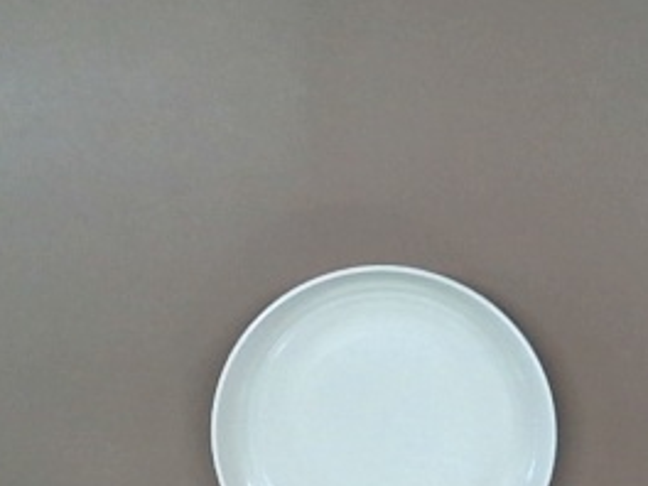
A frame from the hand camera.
the beige plate near (381, 433) depth value (centimetres):
55.6
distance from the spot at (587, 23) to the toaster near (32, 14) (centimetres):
not in this picture
the spot at (202, 224) depth from viewpoint (centimetres):
57.2
